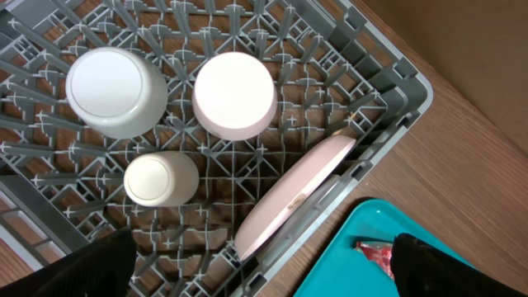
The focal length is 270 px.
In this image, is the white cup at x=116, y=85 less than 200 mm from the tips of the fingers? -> no
